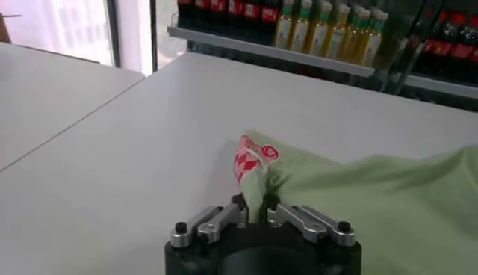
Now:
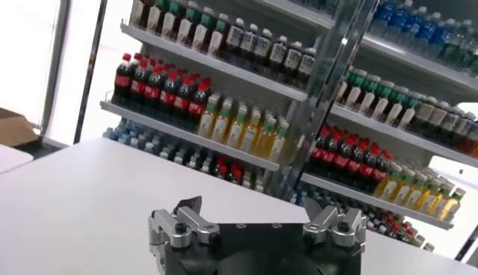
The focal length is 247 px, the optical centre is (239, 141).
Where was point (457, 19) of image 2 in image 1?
out of view
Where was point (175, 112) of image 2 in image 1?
[247, 24]
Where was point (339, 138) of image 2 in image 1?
[461, 22]
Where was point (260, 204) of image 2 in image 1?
[388, 106]
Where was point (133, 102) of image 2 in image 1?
[200, 21]
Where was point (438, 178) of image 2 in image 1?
out of view
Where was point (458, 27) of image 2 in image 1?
out of view
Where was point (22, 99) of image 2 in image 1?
[93, 46]
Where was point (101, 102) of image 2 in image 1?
[169, 28]
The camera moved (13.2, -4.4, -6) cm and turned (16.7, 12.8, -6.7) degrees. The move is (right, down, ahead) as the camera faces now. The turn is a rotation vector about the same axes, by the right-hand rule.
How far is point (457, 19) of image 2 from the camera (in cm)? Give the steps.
In image 1: out of view, so can't triangulate
Estimated depth: about 129.3 cm
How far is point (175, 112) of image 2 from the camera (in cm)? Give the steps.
In image 1: (247, 24)
Lens distortion: small
With the camera's turn undone = (247, 24) rotated by (-16.7, -12.8, 6.7) degrees = (201, 101)
Shift in x = 201 - 175 = 26 px
Pixels from centre = 201 - 239 = -38 px
Depth = (focal length * move right - pixels from centre * move ahead) / shift = (247 * 13.2 - (-38) * (-6)) / 26 = (3260.4 - 228) / 26 = 3032.4 / 26 = 116.6 cm
